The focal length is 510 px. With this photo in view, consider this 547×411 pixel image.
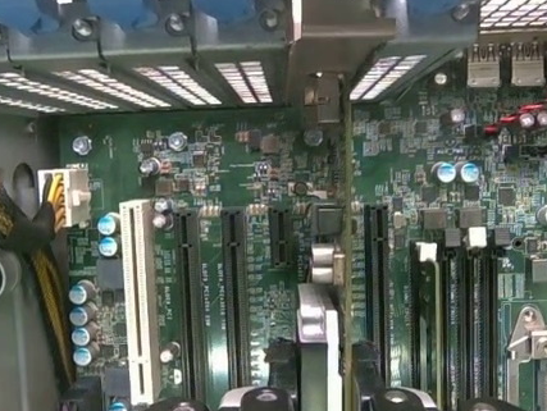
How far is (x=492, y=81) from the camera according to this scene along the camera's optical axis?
0.197 m

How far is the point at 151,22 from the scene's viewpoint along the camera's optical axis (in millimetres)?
106

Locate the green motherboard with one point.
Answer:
(242, 174)

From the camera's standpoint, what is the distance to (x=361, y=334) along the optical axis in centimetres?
22.1

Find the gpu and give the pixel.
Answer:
[319, 328]

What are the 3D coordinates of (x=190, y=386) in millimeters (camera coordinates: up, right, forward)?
(-80, -37, 227)

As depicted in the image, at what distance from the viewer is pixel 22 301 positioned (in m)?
0.203

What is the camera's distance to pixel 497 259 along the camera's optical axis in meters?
0.216

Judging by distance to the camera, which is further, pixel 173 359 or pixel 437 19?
pixel 173 359

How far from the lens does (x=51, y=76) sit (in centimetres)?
13.0

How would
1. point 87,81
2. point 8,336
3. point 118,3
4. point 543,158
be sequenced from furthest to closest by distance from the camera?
point 543,158, point 8,336, point 87,81, point 118,3

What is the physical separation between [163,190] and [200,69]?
100 millimetres

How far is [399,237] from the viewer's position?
0.219 meters

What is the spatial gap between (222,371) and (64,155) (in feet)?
0.387

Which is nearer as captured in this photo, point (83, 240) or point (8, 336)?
point (8, 336)

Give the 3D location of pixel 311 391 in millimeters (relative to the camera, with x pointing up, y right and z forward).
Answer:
(-50, 11, 138)

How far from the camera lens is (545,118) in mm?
202

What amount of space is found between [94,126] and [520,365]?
216 millimetres

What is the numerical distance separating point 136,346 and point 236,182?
8.1 centimetres
